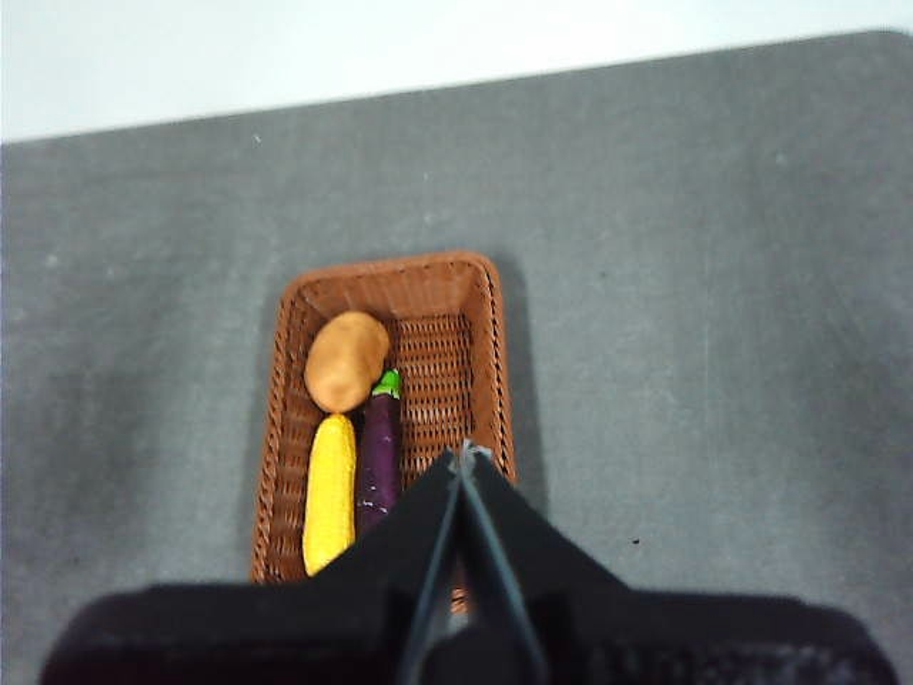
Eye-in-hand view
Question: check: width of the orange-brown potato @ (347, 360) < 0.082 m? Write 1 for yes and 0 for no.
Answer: 1

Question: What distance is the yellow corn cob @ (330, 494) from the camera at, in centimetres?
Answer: 49.1

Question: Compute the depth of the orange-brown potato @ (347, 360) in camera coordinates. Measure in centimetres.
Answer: 52.4

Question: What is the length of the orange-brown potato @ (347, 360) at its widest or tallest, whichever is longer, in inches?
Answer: 3.5

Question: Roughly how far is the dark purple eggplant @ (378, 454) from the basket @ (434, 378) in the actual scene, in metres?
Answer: 0.097

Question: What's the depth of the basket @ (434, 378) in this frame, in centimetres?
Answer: 57.2

